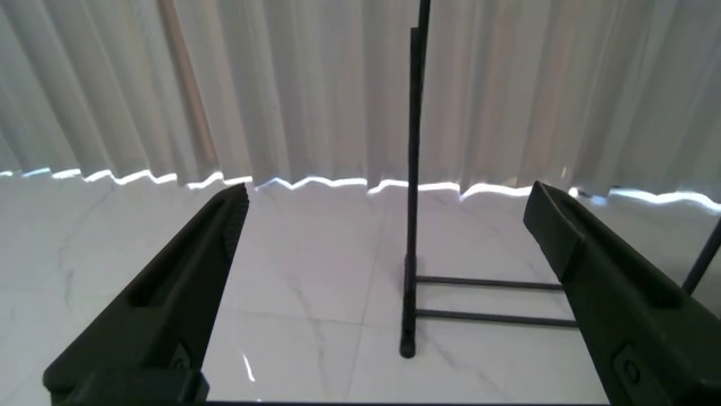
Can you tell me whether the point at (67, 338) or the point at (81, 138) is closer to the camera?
the point at (67, 338)
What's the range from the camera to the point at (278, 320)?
103 cm
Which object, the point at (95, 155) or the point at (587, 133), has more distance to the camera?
the point at (95, 155)
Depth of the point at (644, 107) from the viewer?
130 cm
